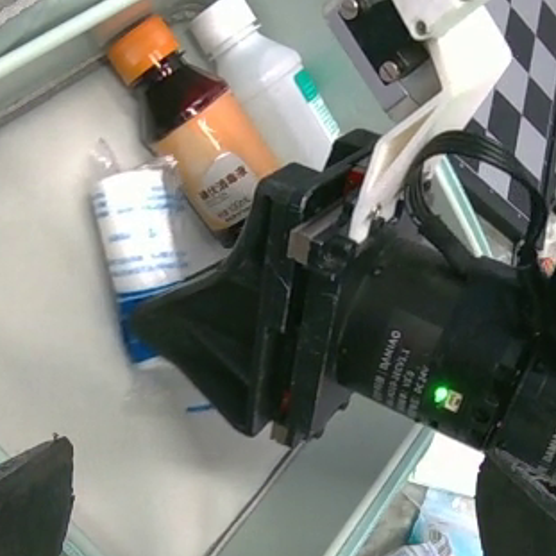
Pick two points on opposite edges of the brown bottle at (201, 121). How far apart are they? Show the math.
Actual size ≈ 4.1 cm
Opposite edges: (159, 153), (234, 98)
Apparent size = √((234 - 159)² + (153 - 98)²) = 93 px
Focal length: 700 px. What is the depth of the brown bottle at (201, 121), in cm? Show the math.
Distance = focal length × actual size / apparent size = 700 × 4.1 / 93 = 30.9 cm
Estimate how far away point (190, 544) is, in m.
0.329
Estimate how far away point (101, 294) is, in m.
0.308
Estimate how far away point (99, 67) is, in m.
0.310
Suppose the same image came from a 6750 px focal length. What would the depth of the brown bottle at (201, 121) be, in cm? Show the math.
Distance = focal length × actual size / apparent size = 6750 × 4.1 / 93 = 297.6 cm
